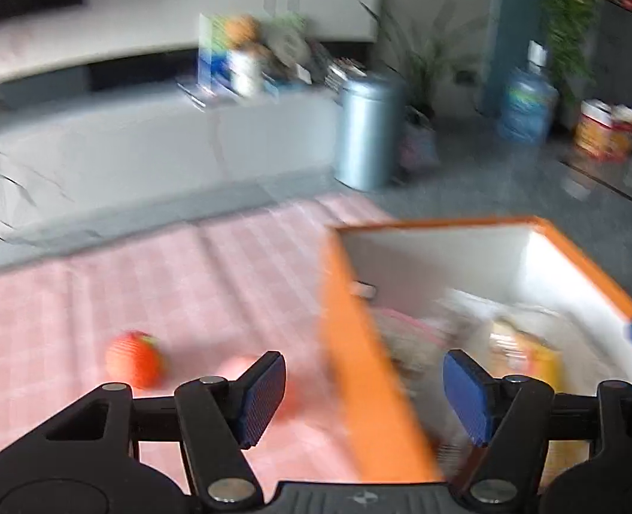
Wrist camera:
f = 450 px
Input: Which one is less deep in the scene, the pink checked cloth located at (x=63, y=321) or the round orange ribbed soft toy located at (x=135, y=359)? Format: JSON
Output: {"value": "round orange ribbed soft toy"}
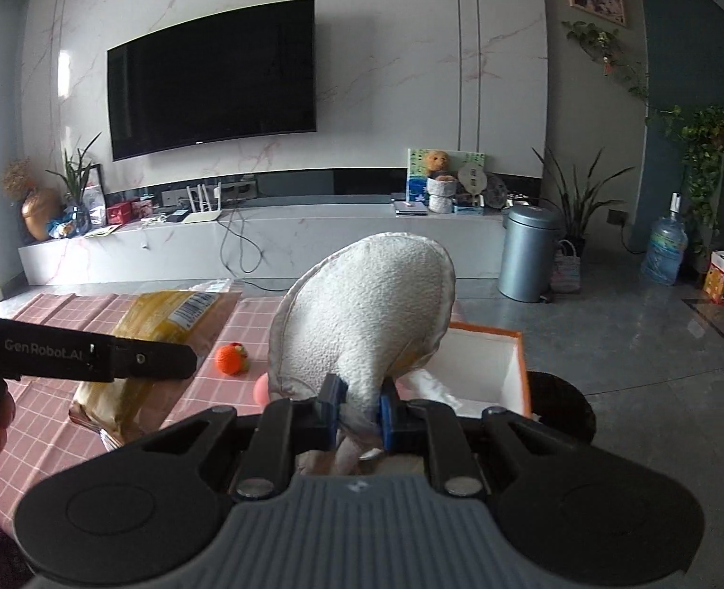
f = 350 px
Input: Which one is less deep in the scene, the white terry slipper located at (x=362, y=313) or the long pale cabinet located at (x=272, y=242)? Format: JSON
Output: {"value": "white terry slipper"}
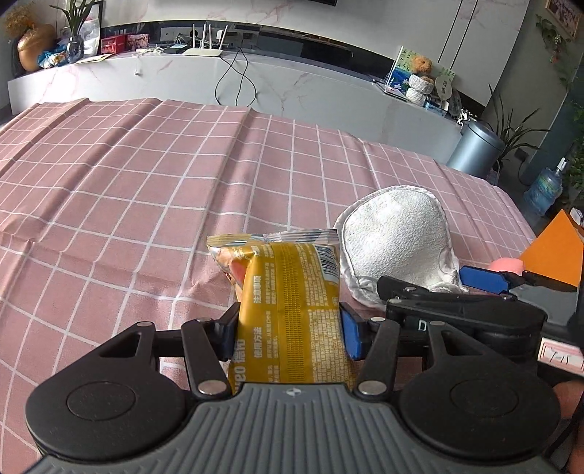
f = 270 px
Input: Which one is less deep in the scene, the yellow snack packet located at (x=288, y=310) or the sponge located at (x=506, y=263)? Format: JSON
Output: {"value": "yellow snack packet"}
